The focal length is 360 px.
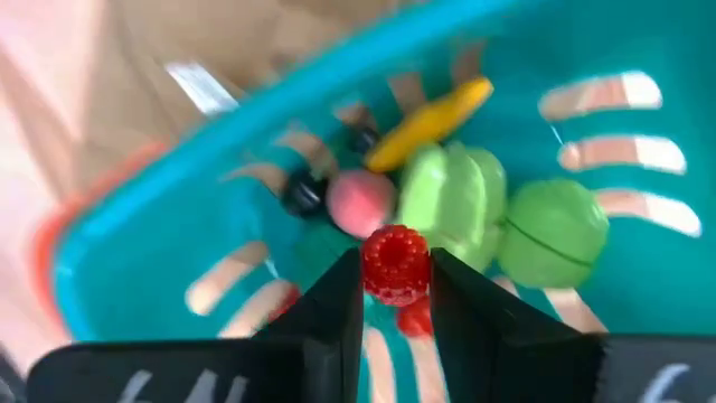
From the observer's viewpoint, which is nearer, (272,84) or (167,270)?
(272,84)

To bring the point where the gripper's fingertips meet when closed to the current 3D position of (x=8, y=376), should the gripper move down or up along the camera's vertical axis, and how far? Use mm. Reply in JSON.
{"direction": "down", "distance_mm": 100}

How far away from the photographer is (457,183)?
145 mm

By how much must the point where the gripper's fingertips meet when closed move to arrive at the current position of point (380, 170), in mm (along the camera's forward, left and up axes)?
(58, 3, 33)

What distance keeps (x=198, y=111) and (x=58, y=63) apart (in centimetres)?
7.6

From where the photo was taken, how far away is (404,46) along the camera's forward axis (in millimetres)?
74

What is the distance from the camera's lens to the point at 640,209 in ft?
0.585

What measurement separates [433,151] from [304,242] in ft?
0.276

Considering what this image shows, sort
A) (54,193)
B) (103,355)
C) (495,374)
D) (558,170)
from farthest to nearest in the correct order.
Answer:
(54,193) → (558,170) → (495,374) → (103,355)

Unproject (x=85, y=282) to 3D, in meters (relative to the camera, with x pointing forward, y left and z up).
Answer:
(0.119, 0.093, -0.027)

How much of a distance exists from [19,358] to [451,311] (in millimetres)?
314

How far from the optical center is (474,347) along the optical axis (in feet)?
0.221

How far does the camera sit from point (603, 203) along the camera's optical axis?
0.180 metres

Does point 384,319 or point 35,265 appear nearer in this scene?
point 384,319

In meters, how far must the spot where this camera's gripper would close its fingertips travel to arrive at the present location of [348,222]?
0.056

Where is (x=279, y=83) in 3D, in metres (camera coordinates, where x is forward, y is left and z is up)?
(0.078, 0.018, 0.026)

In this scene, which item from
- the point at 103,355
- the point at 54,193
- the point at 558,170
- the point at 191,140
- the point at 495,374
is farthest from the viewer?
the point at 54,193

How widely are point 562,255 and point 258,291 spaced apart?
15.6 centimetres

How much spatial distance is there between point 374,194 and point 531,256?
73 millimetres

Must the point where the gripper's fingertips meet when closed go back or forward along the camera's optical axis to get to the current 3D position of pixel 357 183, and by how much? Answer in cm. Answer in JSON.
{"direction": "forward", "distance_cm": 5.2}

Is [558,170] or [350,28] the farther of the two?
[558,170]

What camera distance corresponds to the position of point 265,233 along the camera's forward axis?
0.196 meters

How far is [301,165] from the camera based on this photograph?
0.176 meters

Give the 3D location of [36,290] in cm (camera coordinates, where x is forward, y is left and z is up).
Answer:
(22.7, 20.8, -5.6)

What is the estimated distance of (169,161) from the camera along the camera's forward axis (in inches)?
3.32

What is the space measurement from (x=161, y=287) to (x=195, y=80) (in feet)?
0.322

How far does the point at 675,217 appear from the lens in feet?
0.576
